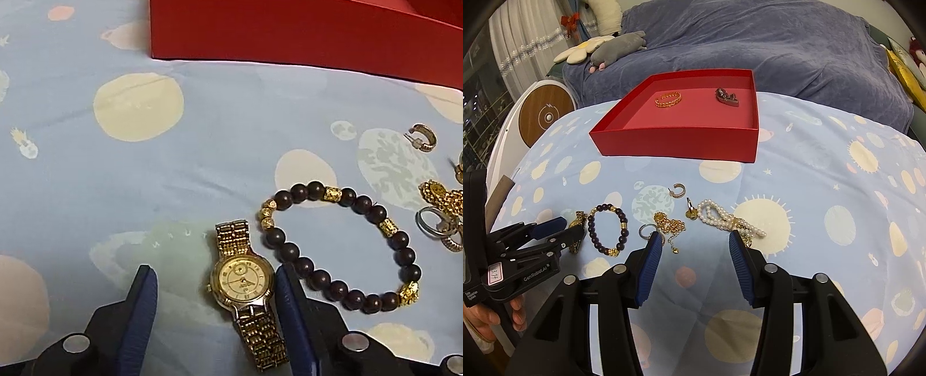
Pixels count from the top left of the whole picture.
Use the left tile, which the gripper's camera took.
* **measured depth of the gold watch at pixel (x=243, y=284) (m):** 0.12
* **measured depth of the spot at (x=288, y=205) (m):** 0.15
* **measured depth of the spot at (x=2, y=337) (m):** 0.10
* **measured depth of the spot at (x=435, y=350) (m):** 0.12
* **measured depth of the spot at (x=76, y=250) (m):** 0.13
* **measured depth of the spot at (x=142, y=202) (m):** 0.14
